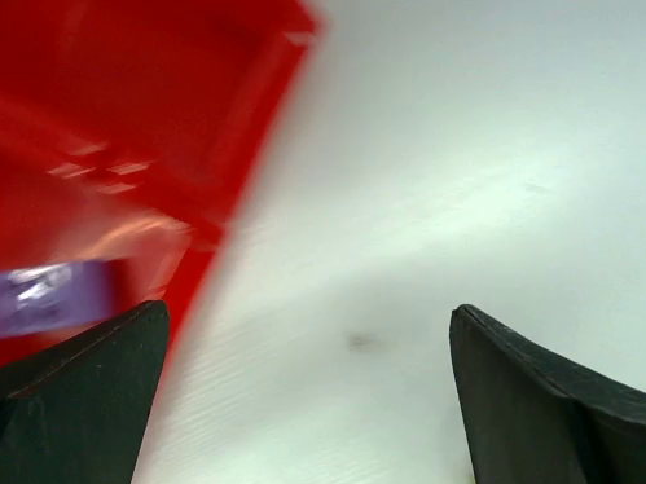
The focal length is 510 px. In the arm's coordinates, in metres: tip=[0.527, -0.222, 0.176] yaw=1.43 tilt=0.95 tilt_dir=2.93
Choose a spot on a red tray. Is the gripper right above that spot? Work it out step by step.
Red tray: at (102, 79)
Where the gripper would land: (286, 302)
Error right in the picture ≈ -0.107 m
Error up in the picture ≈ 0.126 m
Picture right, in the arm's axes = (cos(yaw), sin(yaw)) = (cos(1.43), sin(1.43)) = (0.140, 0.990)
Picture up, in the arm's axes = (-sin(yaw), cos(yaw)) = (-0.990, 0.140)
Move = error right × picture right + error up × picture up = -0.107 × (0.140, 0.990) + 0.126 × (-0.990, 0.140) = (-0.140, -0.088) m
Goal = tip + move = (0.527, -0.222) + (-0.140, -0.088) = (0.387, -0.310) m
Distance to move = √((-0.140)² + (-0.088)²) = 0.165 m
Lined up (within 0.02 m)? 0.165 ≥ 0.02, so no
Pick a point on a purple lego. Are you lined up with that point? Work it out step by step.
Purple lego: at (53, 297)
Where the gripper would land: (286, 302)
Error right in the picture ≈ -0.118 m
Error up in the picture ≈ 0.003 m
Picture right, in the arm's axes = (cos(yaw), sin(yaw)) = (cos(1.43), sin(1.43)) = (0.140, 0.990)
Picture up, in the arm's axes = (-sin(yaw), cos(yaw)) = (-0.990, 0.140)
Move = error right × picture right + error up × picture up = -0.118 × (0.140, 0.990) + 0.003 × (-0.990, 0.140) = (-0.019, -0.116) m
Goal = tip + move = (0.527, -0.222) + (-0.019, -0.116) = (0.508, -0.338) m
Distance to move = √((-0.019)² + (-0.116)²) = 0.118 m
Lined up (within 0.02 m)? 0.118 ≥ 0.02, so no
